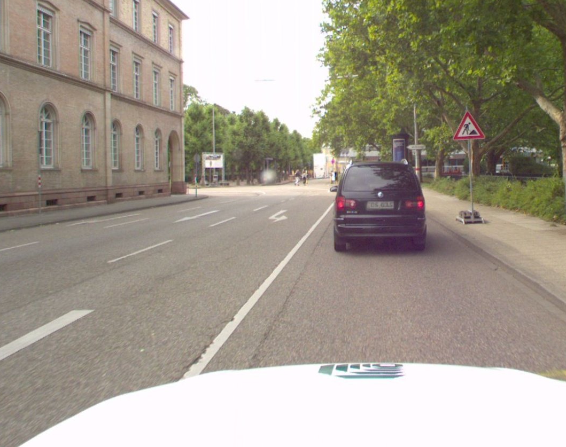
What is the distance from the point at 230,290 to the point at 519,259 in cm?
441

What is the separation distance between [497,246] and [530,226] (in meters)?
3.05

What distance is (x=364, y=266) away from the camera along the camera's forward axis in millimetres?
8184

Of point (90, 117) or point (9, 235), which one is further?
point (90, 117)

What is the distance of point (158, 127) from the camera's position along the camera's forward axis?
117 feet

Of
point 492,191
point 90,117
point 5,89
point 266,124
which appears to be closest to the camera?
point 492,191

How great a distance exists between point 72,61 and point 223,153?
5030 centimetres

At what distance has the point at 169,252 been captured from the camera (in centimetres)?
1034

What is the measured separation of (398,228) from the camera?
28.8 feet

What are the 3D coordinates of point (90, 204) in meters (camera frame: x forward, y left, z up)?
(26.66, 9.06, 1.05)

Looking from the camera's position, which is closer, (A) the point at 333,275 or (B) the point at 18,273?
(A) the point at 333,275

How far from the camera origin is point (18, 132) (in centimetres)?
2136

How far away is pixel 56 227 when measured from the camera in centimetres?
1718

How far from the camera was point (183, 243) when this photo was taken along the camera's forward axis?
11527 mm

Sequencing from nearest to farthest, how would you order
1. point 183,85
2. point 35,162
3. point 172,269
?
point 172,269
point 35,162
point 183,85

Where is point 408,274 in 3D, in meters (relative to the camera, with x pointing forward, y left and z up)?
(7.48, -1.86, -0.73)

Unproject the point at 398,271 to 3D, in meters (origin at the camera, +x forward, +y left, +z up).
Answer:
(7.81, -1.80, -0.71)

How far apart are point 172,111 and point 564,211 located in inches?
1219

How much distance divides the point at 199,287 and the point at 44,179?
60.3ft

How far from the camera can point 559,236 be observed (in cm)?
958

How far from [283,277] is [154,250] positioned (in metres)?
3.87

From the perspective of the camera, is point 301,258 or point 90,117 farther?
point 90,117

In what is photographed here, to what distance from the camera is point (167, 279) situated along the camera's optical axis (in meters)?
7.77
